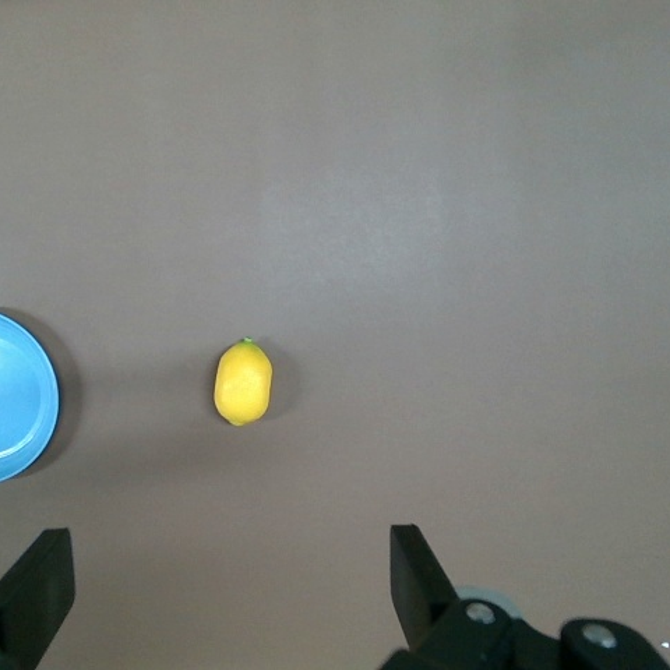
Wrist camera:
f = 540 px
am I lined up on the lemon to within 5 centimeters -> yes
How much does the wrist need to advance for the fingertips to be even with the lemon? No need to be exact. -> about 38 centimeters
